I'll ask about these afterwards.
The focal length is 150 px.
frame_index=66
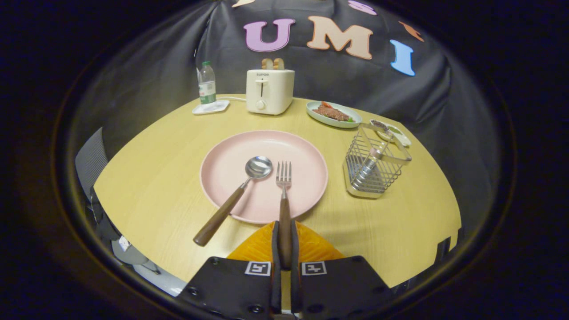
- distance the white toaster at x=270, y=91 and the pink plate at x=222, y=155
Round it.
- 0.26 metres
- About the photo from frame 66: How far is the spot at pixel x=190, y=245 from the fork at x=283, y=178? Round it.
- 0.19 metres
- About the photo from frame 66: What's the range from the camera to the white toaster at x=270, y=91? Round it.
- 0.36 metres
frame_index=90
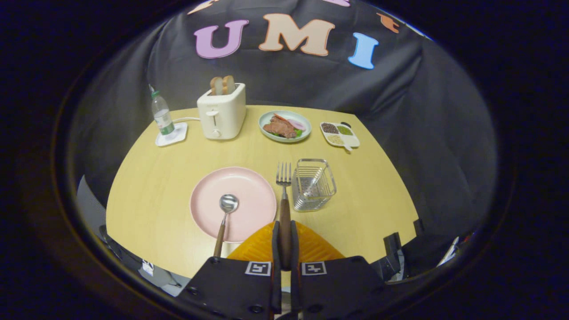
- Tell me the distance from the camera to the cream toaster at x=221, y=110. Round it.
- 0.36 metres
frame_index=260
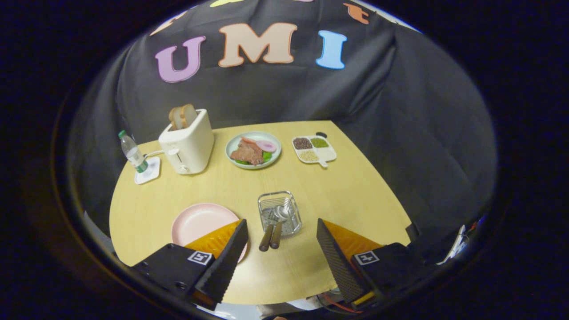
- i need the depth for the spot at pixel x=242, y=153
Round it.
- 0.47 metres
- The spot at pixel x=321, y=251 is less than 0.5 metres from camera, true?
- yes
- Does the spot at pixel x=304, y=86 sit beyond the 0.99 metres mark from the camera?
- no
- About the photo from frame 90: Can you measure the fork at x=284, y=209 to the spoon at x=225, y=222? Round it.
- 0.19 metres
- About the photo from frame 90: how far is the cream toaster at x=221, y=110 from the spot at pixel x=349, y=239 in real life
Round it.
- 0.53 metres
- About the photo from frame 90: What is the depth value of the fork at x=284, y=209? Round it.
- 0.16 metres
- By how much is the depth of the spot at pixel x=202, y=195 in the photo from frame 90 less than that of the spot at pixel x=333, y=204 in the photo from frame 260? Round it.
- 0.09 metres
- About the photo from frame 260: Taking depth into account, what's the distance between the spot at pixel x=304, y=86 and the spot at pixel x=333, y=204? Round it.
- 0.65 metres
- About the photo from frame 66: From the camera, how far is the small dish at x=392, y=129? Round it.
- 0.47 metres
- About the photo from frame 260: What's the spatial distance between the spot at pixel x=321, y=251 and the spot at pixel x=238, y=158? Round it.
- 0.40 metres
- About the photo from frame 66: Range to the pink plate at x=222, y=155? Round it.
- 0.26 metres
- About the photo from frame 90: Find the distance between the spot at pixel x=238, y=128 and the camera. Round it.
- 0.46 metres
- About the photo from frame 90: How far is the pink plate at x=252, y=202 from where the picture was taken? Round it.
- 0.33 metres
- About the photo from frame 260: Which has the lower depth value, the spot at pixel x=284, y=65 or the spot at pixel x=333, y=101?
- the spot at pixel x=284, y=65
